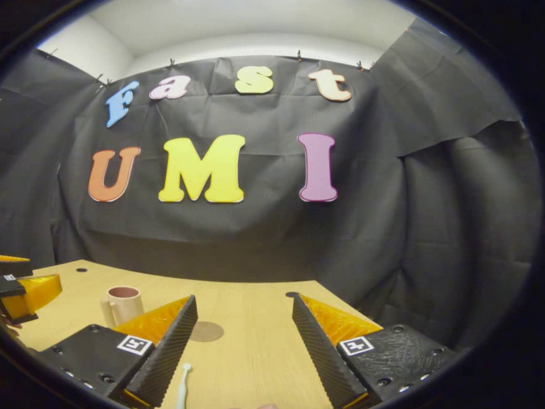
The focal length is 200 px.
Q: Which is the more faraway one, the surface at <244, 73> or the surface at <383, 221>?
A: the surface at <244, 73>
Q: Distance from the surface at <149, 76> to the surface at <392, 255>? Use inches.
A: approximately 71.2 inches
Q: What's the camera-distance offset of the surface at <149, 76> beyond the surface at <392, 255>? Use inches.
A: approximately 4.4 inches
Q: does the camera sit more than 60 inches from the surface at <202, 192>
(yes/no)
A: no
